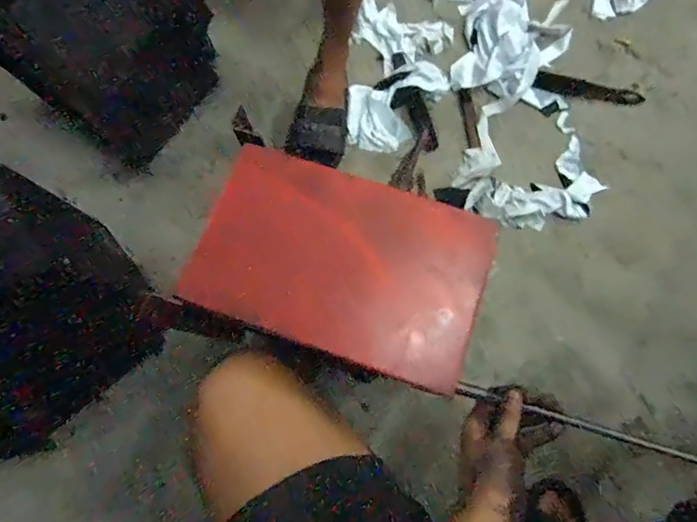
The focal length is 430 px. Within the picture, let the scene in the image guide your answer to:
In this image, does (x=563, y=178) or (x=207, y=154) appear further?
(x=207, y=154)

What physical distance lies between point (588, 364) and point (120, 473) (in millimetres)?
796

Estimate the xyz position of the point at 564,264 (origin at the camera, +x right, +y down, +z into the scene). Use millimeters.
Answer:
(435, 6, 870)

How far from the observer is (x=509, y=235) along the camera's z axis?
2.864 feet

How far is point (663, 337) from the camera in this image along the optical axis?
835 millimetres

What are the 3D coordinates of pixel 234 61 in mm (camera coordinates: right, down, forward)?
(-264, -460, 997)

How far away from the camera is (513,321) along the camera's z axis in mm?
843

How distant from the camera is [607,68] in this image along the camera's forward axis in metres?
0.963

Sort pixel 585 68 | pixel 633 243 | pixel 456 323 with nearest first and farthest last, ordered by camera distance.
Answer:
1. pixel 456 323
2. pixel 633 243
3. pixel 585 68

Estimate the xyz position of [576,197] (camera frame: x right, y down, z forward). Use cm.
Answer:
(45.7, -12.7, 86.7)

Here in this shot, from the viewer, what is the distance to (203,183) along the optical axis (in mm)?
1009

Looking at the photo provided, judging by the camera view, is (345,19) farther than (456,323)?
Yes

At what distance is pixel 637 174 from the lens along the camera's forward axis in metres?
0.901

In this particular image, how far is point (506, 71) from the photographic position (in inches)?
36.61

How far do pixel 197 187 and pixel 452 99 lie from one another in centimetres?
60.9

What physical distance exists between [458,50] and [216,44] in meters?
0.543

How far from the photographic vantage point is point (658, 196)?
904 millimetres

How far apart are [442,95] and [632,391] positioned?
2.294 ft

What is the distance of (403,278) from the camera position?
46.0cm

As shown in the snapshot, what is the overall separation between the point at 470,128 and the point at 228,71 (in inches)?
22.15

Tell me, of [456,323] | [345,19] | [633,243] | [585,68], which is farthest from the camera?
[585,68]

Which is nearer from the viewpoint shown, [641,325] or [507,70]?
[641,325]

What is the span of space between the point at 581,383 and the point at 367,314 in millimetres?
578
